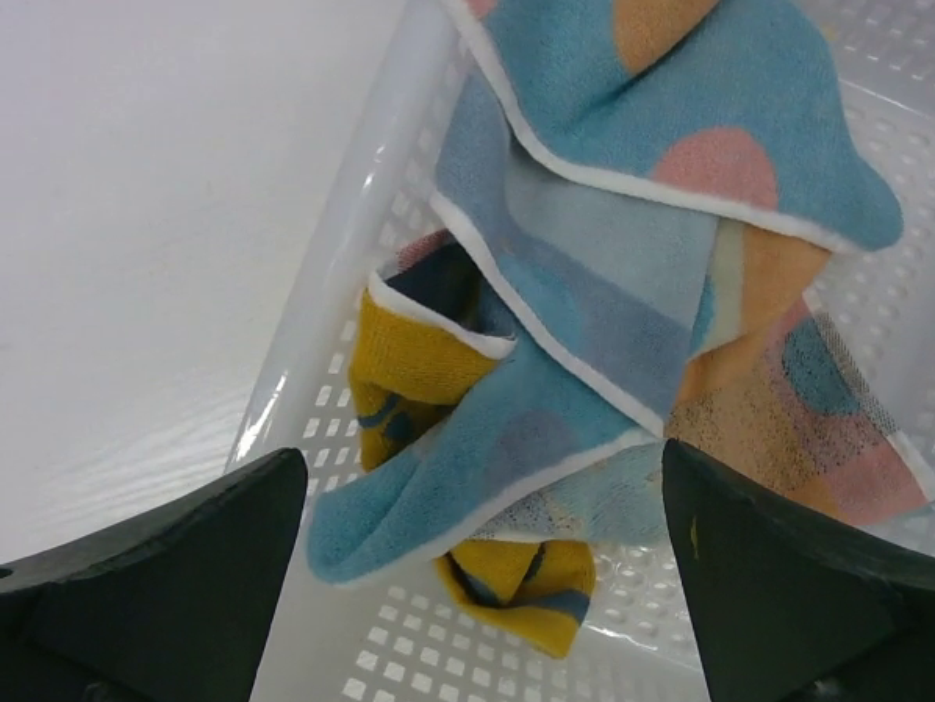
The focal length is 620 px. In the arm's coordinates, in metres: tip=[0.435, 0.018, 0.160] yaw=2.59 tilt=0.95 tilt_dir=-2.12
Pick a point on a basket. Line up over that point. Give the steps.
Basket: at (383, 665)
Spot straight below the gripper: (488, 450)
Error right in the picture ≈ -0.037 m
Error up in the picture ≈ -0.073 m
Picture right, in the arm's axes = (cos(yaw), sin(yaw)) = (cos(2.59), sin(2.59)) = (-0.852, 0.524)
Picture up, in the arm's axes = (-sin(yaw), cos(yaw)) = (-0.524, -0.852)
Move = error right × picture right + error up × picture up = -0.037 × (-0.852, 0.524) + (-0.073) × (-0.524, -0.852) = (0.070, 0.043) m
Goal = tip + move = (0.435, 0.018) + (0.070, 0.043) = (0.505, 0.061) m
Length of the move = √(0.070² + 0.043²) = 0.082 m
Lined up to begin with (within 0.02 m)? 0.082 ≥ 0.02, so no
